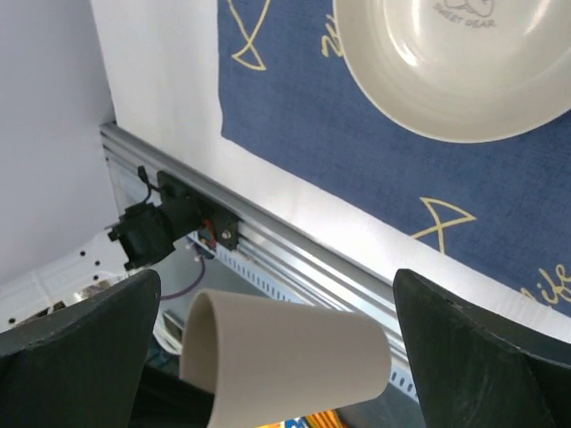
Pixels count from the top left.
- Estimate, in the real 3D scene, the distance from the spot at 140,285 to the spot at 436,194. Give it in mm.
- approx 289 millimetres
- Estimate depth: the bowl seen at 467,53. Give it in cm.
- Somewhere near 28.0 centimetres.
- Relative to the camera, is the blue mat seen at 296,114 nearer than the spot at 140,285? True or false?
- False
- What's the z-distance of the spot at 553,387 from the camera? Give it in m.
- Around 0.062 metres.
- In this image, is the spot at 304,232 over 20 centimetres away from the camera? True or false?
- True
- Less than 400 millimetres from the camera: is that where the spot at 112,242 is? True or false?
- False
